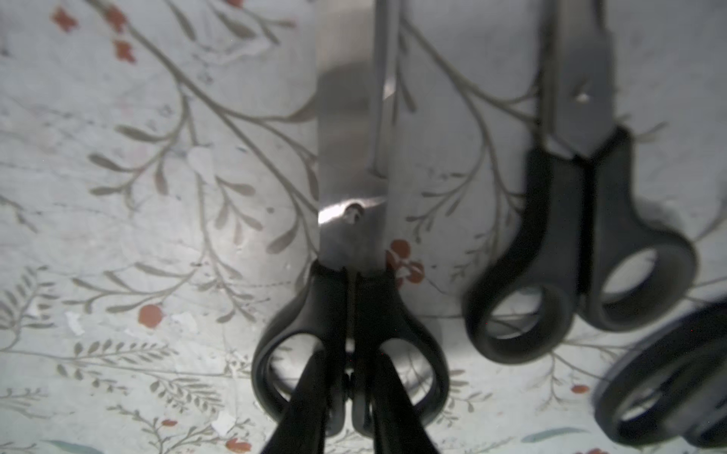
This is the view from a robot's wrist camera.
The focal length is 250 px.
<question>depth check: pixel 412,247 vs pixel 275,53, which is farther
Use a full sentence.</question>
<answer>Between pixel 412,247 and pixel 275,53, the more distant from the lens is pixel 412,247.</answer>
<question>Say the depth of pixel 573,240. I need it in mm. Use a full sentence.</question>
<answer>Pixel 573,240 appears at a camera distance of 69 mm.</answer>
<question>If you measured straight from pixel 170,247 to pixel 182,239 with a ruler, what would you get in mm? Use a full sentence.</question>
<answer>Between pixel 170,247 and pixel 182,239, the distance is 5 mm.</answer>
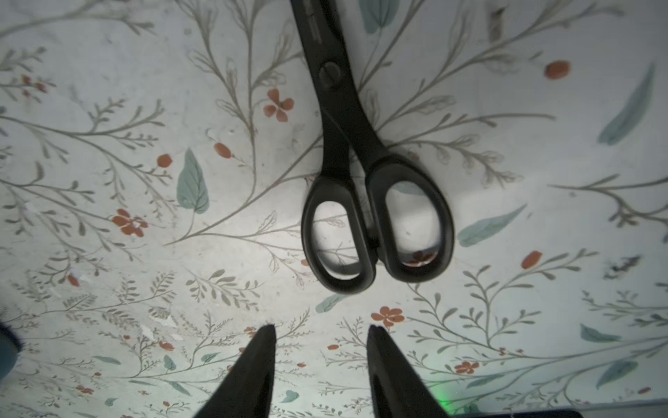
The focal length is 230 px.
<question>depth check: pixel 243,273 vs pixel 210,194, which is farther
Use a full sentence.</question>
<answer>Between pixel 243,273 and pixel 210,194, the more distant from the lens is pixel 243,273.</answer>
<question>Say the depth of pixel 340,191. I need it in mm. Use a full sentence.</question>
<answer>Pixel 340,191 appears at a camera distance of 105 mm.</answer>
<question>If you measured straight from pixel 340,191 to pixel 249,362 with a ruler, what would you get in mm? Use a full sentence.</question>
<answer>Between pixel 340,191 and pixel 249,362, the distance is 67 mm.</answer>
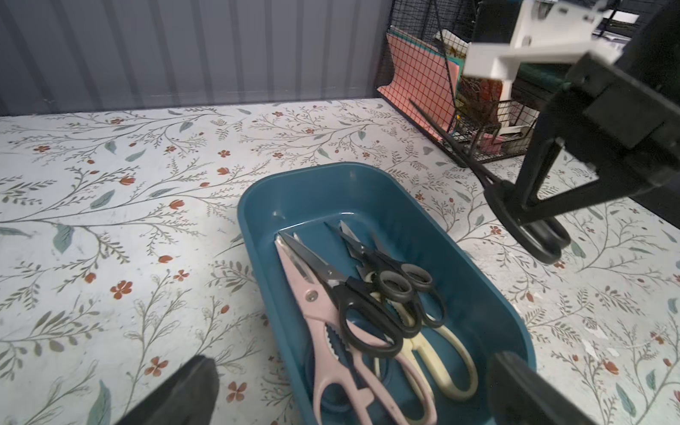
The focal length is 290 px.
<question>depth check: pixel 228,30 vs pixel 566,394, which is farther
Use a full sentence.</question>
<answer>Between pixel 228,30 and pixel 566,394, the more distant from the lens is pixel 228,30.</answer>
<question>Say the depth of pixel 526,227. I need it in mm. Use a full sentence.</question>
<answer>Pixel 526,227 appears at a camera distance of 198 mm.</answer>
<question>If you measured straight from pixel 291,228 to pixel 198,379 with a ruler, what would you get in mm? Use a full sentence.</question>
<answer>Between pixel 291,228 and pixel 198,379, the distance is 238 mm.</answer>
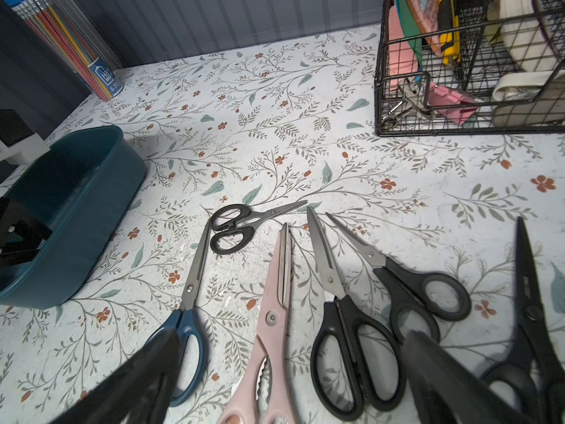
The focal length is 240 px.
<question>depth check: pixel 242,124 vs pixel 499,173, which is farther
Use a full sentence.</question>
<answer>Between pixel 242,124 and pixel 499,173, the more distant from the lens is pixel 242,124.</answer>
<question>Say the depth of pixel 391,406. I need it in mm. Use a full sentence.</question>
<answer>Pixel 391,406 appears at a camera distance of 158 mm.</answer>
<question>If you measured straight from pixel 242,124 to pixel 31,314 with a ruler, what would you get in mm? Use a full sentence.</question>
<answer>Between pixel 242,124 and pixel 31,314, the distance is 363 mm.</answer>
